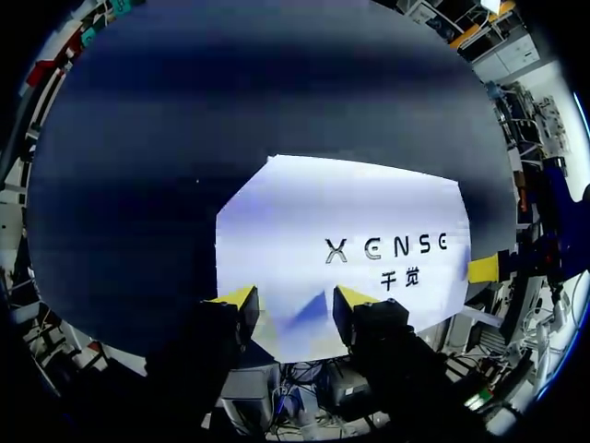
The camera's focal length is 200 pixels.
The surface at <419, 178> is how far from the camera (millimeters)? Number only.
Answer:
150
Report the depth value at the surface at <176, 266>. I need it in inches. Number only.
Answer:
5.6
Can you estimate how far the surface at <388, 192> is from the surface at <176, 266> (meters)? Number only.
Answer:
0.184
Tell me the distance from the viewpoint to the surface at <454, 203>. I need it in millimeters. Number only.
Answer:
159
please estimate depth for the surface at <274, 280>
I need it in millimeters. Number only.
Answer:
121
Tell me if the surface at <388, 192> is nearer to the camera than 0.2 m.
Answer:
Yes
